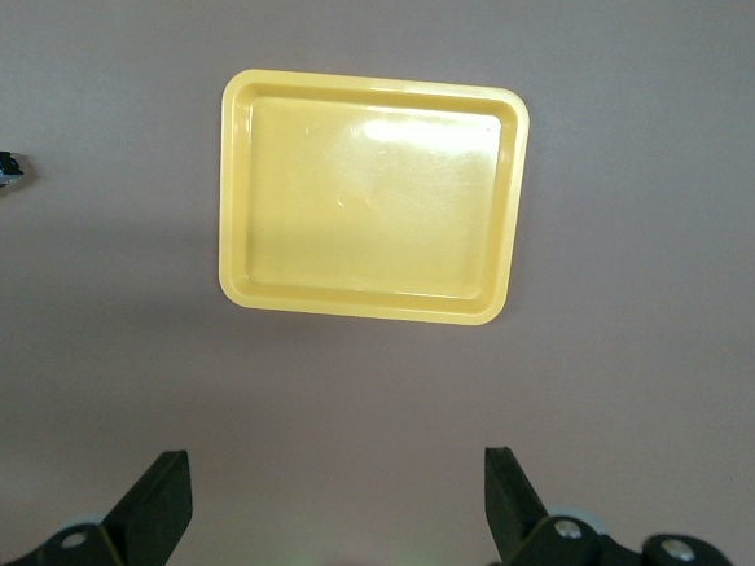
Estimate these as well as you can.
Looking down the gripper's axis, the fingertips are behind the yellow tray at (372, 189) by forty-three centimetres.
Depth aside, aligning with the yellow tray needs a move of two centimetres to the right and eleven centimetres up.
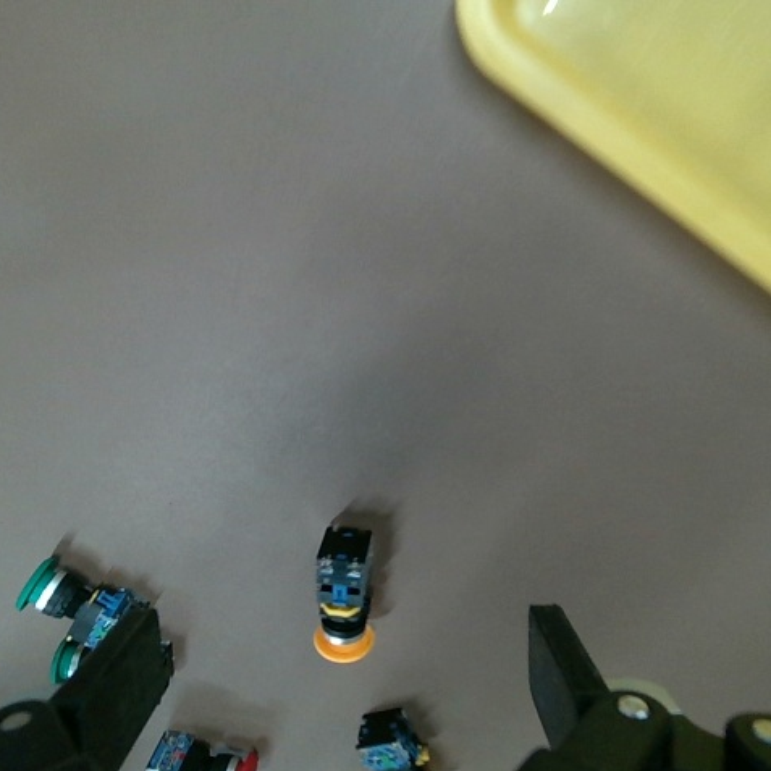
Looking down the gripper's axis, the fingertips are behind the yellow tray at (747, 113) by thirteen centimetres.
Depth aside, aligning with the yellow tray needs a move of seventeen centimetres to the right and seventeen centimetres up.
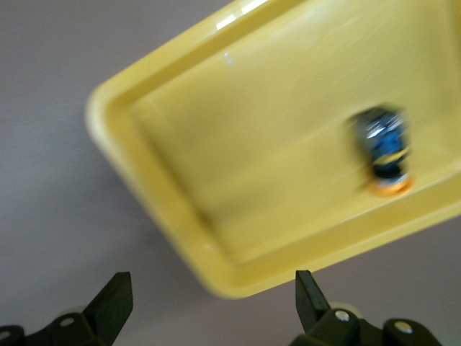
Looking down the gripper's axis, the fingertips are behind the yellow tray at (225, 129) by eleven centimetres.
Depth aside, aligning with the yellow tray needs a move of one centimetre to the right and nine centimetres up.
